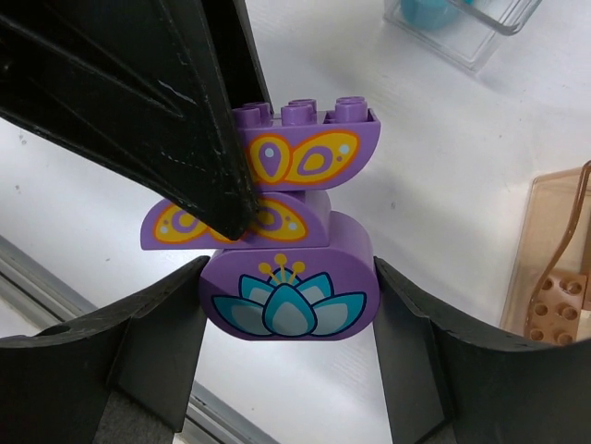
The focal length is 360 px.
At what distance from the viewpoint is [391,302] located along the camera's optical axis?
107 millimetres

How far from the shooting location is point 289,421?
269 mm

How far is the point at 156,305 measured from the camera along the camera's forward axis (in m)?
0.09

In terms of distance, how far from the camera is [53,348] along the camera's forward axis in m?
0.06

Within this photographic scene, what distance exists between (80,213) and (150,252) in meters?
0.07

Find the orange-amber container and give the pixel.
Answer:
(554, 268)

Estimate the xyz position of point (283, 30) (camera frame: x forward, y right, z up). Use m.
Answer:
(0.251, -0.014, 0.131)

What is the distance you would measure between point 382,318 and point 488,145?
0.17m

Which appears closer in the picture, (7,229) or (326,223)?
(326,223)

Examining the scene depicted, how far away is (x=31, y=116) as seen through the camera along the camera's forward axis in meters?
0.09

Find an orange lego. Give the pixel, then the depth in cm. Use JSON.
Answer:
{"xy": [557, 310], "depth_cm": 21.6}

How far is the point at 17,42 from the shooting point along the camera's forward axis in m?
0.09

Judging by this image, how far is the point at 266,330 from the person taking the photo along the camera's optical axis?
12.8 centimetres

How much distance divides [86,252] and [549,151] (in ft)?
1.14

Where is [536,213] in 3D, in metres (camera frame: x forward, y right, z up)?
(0.226, 0.147, 0.004)

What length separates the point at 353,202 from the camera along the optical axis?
0.25m

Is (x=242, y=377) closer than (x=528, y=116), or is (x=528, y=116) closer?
(x=528, y=116)

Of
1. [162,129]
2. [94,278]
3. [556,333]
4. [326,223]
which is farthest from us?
[94,278]

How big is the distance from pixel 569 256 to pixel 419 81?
0.14 metres
